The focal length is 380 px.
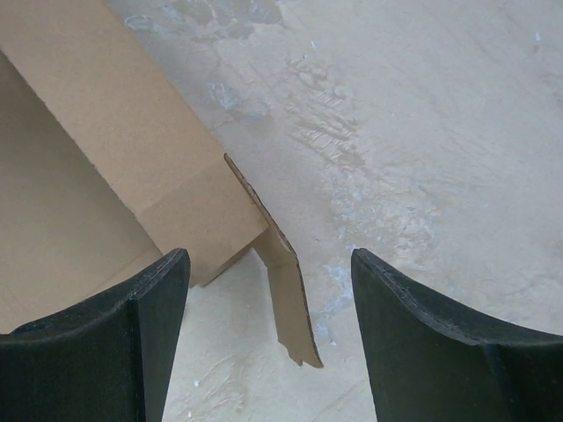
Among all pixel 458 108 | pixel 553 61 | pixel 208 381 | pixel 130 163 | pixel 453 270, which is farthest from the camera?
pixel 553 61

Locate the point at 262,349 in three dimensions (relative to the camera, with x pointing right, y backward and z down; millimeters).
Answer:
(-13, -253, 92)

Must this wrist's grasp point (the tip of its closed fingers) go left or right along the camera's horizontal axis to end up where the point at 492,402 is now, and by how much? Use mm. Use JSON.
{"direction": "right", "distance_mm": 37}

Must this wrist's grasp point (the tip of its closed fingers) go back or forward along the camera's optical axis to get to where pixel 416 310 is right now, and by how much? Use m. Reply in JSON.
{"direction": "back", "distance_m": 0.064}

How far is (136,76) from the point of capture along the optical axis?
6.65 inches

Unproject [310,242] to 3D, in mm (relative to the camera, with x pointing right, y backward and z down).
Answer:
(20, -270, 22)

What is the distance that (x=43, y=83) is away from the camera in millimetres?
159

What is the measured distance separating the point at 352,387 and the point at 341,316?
48 millimetres

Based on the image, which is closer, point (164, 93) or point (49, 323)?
point (49, 323)

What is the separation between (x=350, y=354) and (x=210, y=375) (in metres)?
0.096

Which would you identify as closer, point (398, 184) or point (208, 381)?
point (208, 381)

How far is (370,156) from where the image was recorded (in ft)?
0.951

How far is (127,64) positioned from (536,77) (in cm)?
33.4

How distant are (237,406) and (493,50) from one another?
346 mm

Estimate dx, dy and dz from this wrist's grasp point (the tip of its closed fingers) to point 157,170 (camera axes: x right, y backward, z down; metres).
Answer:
(-0.048, -0.011, -0.035)

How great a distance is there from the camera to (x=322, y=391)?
0.839 feet

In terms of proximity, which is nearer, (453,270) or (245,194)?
(245,194)

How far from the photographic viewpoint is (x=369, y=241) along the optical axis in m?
0.279

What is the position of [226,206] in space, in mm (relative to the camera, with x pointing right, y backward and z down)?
(-24, -168, -2)

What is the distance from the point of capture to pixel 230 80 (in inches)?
10.95

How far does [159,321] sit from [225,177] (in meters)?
0.077

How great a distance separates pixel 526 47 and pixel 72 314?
397 mm

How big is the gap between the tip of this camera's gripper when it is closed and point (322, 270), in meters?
0.126

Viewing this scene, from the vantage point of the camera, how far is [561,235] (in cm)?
31.2

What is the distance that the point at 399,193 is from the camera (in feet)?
0.950

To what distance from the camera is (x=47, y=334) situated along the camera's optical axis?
2.61 inches

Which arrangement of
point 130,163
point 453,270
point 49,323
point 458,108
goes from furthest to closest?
point 458,108 → point 453,270 → point 130,163 → point 49,323
